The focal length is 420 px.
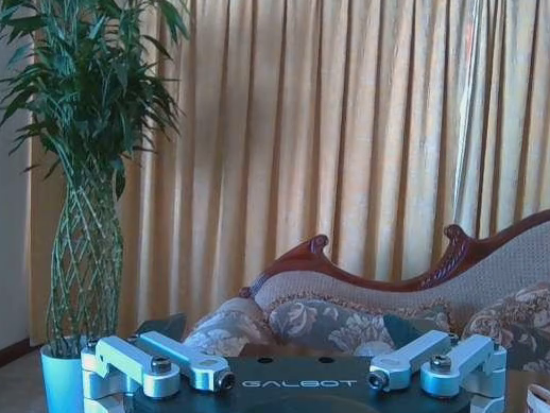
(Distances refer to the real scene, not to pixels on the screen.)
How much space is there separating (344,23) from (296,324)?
167.4cm

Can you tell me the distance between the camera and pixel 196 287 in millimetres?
2468

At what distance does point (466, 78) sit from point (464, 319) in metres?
1.331

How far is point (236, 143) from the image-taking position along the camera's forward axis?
2429 millimetres

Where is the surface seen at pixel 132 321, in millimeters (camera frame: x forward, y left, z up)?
(2470, 861, -691)

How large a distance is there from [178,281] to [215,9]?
1.591m

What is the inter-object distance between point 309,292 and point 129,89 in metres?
1.116

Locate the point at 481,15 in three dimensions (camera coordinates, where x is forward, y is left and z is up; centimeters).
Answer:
(226.3, -108.8, 100.7)

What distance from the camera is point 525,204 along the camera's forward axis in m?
2.289

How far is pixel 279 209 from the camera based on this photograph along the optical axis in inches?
95.27

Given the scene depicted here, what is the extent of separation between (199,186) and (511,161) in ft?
5.660

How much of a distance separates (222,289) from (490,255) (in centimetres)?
143.6

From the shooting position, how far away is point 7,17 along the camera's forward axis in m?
1.907

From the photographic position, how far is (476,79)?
7.425 ft

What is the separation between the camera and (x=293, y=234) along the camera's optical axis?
94.18 inches

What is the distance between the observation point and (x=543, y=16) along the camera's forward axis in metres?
2.253

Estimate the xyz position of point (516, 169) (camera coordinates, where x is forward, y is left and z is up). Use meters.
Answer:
(2.275, -1.295, 0.198)

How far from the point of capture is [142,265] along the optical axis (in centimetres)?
246.6
